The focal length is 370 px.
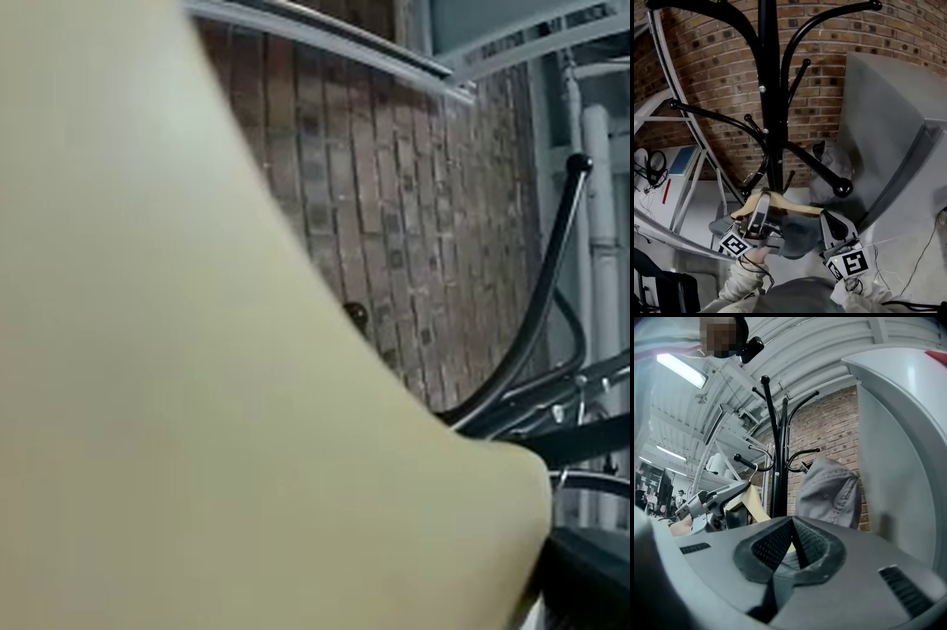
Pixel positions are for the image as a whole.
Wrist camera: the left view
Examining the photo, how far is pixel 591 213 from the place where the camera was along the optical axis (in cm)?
93.0

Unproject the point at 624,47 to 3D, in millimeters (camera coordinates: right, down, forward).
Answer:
(905, -978, 804)

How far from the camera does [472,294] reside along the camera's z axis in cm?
93.7

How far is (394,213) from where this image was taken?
79.9 centimetres

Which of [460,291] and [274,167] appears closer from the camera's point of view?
[274,167]

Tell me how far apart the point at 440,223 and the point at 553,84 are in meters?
0.878

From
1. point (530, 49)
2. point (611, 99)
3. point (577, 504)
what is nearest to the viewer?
point (530, 49)

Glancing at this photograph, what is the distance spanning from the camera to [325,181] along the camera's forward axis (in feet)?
2.345

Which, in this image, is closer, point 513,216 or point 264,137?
point 264,137

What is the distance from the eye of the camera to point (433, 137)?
2.813ft

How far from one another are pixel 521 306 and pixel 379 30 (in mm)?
898

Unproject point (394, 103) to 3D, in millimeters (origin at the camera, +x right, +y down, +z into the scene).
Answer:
(142, -481, 789)

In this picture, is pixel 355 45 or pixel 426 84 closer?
pixel 355 45

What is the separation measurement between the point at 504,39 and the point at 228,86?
1.003m

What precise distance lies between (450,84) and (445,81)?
0.042ft

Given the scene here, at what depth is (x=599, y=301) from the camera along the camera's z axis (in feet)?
3.109

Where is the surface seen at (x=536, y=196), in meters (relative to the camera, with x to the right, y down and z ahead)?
(0.747, -0.455, 1.132)

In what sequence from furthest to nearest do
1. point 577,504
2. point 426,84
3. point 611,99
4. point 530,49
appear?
point 577,504, point 611,99, point 426,84, point 530,49

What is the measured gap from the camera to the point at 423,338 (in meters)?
0.845

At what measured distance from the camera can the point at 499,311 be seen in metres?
1.010

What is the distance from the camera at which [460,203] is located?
35.95 inches

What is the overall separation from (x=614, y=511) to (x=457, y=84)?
1.594 m

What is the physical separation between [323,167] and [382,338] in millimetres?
359
